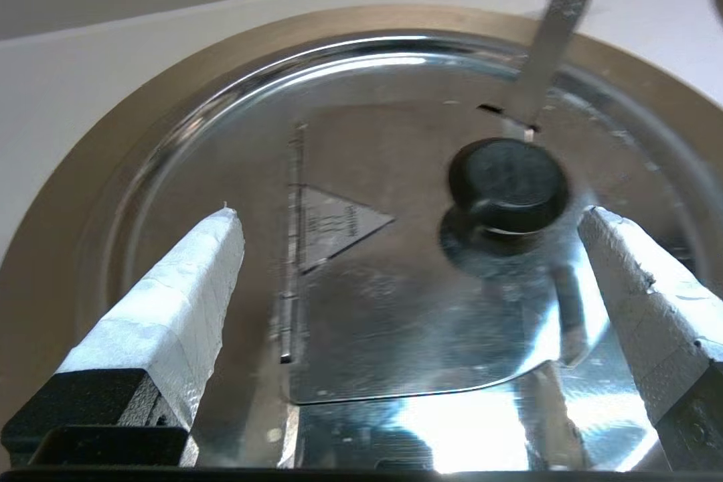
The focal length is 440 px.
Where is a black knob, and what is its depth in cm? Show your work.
Pixel: (506, 178)
Opposite edges: (450, 186), (566, 186)
Apparent span = 566 - 450 = 116 px
True span: about 3.9 cm
Distance from the camera = focal length * true span / apparent span = 440 * 3.9 / 116 = 14.8 cm
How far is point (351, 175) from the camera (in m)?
0.18
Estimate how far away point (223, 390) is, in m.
0.13
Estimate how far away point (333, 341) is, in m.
0.14
